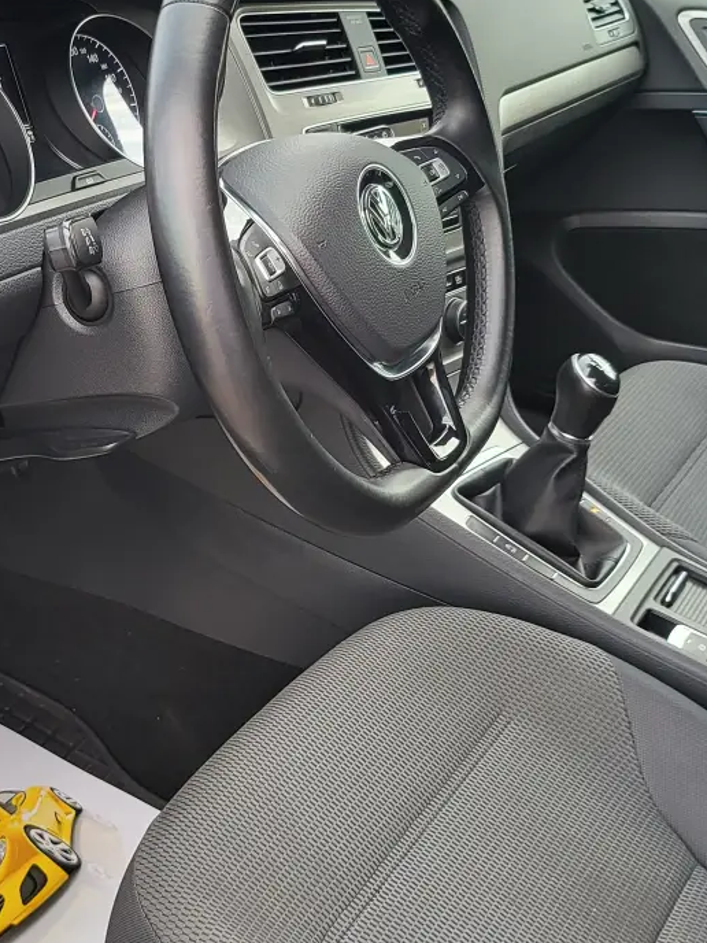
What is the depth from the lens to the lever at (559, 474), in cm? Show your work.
Opposite edges: (593, 353), (551, 554)
Real size parallel to the image plane ≈ 16.9 cm
Size in pixels = sqrt((593 - 551)^2 + (554 - 353)^2) = 205 px
Focal length ≈ 1370 px
Distance = focal length * real size / size in pixels = 1370 * 16.9 / 205 = 112.9 cm
